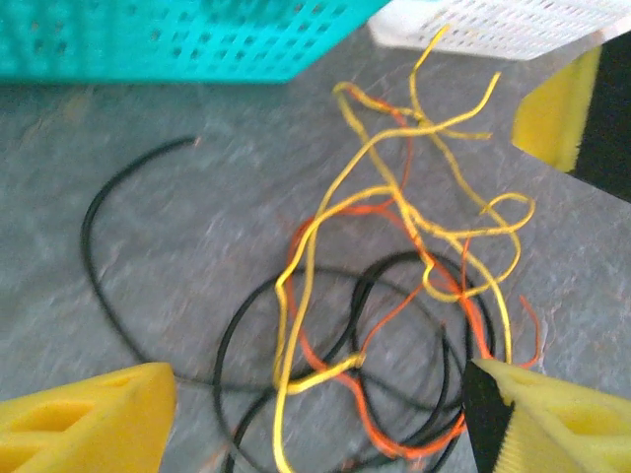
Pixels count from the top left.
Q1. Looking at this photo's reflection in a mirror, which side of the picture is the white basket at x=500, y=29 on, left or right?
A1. left

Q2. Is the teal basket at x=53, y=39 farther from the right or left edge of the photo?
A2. right

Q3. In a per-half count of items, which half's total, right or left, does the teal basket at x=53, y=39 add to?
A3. left

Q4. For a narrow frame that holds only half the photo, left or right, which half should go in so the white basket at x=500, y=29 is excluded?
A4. left

